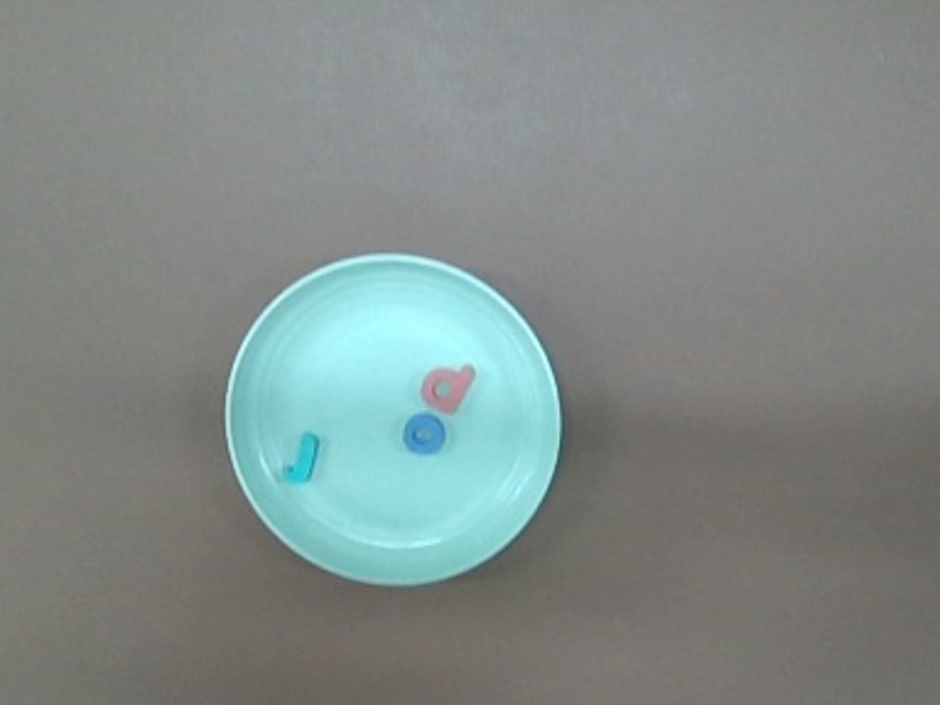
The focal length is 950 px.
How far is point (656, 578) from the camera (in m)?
0.610
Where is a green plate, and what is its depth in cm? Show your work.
Position in the image: (428, 475)
Opposite edges: (227, 420), (558, 420)
Apparent span = 558 - 227 = 331 px
Real span ≈ 19.5 cm
Depth = focal length × real span / apparent span = 950 × 19.5 / 331 = 56.0 cm
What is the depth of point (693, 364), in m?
0.574
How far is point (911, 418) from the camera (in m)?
0.582
